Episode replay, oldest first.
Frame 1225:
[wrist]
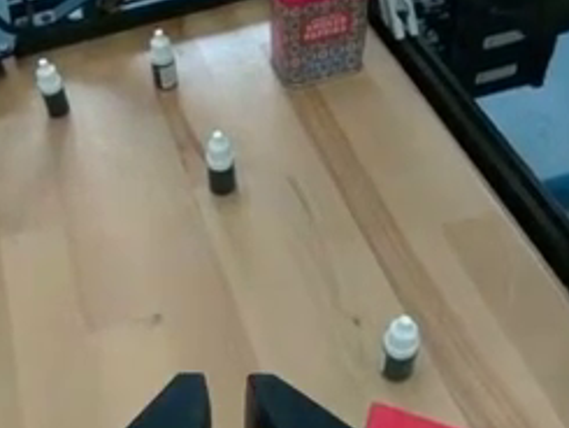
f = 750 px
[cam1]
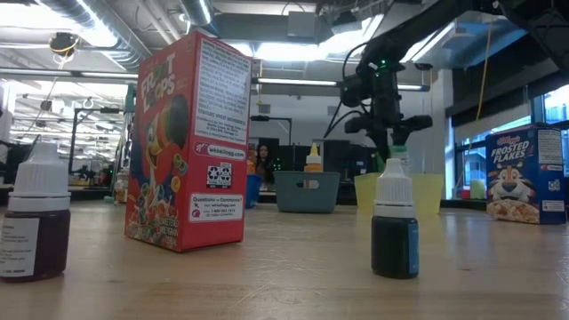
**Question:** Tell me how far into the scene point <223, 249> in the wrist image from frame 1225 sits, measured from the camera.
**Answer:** ~49.7 centimetres

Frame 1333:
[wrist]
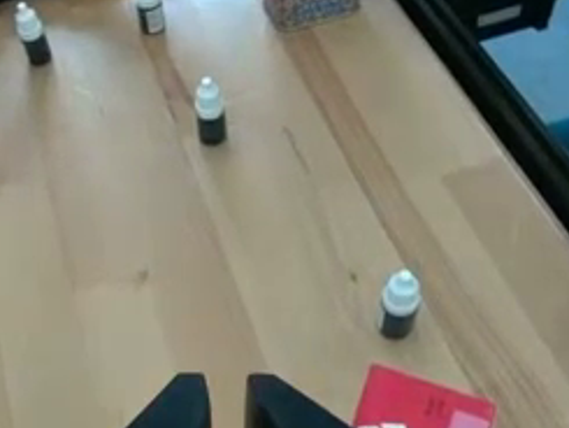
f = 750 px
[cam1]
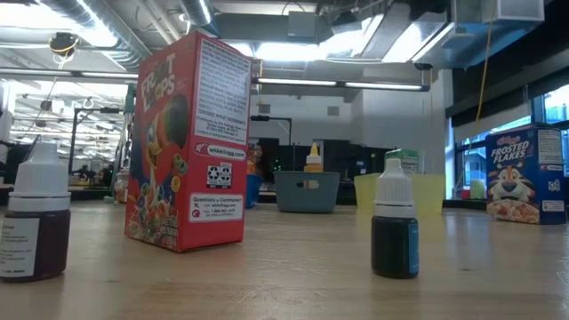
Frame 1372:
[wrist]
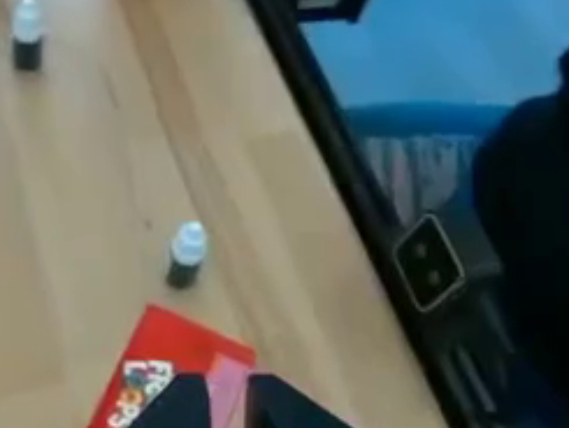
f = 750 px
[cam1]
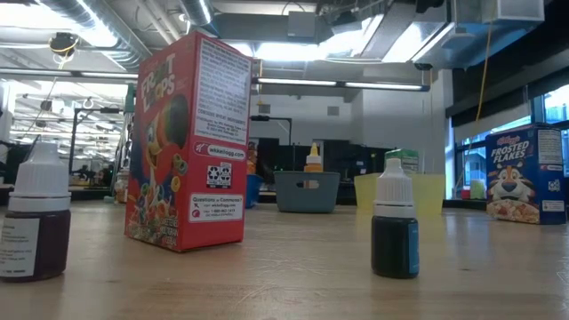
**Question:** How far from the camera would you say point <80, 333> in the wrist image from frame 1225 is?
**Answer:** ~45.2 centimetres

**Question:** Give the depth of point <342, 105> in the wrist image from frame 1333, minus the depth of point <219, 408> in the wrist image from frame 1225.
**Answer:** 10.8 centimetres

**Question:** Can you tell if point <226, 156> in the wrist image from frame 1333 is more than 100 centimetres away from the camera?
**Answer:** no

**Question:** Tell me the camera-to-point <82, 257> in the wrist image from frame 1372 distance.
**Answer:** ~40.2 centimetres

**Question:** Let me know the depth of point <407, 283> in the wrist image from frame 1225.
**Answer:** ~48.1 centimetres

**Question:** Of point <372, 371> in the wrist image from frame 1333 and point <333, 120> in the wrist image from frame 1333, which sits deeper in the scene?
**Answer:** point <333, 120> in the wrist image from frame 1333

